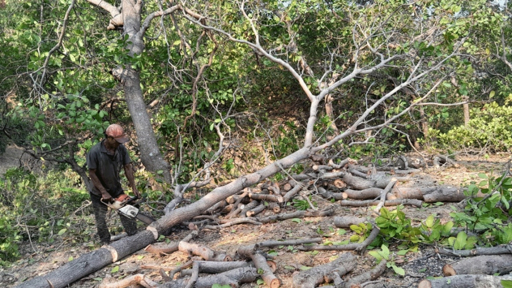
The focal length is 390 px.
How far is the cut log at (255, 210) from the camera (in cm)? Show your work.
Endpoints: (246, 216), (265, 205)
Real size ≈ 30.2 cm
Apparent size = √((265 - 246)² + (216 - 205)²) = 22 px
Distance = focal length · real size / apparent size = 390 · 30.2 / 22 = 535.4 cm
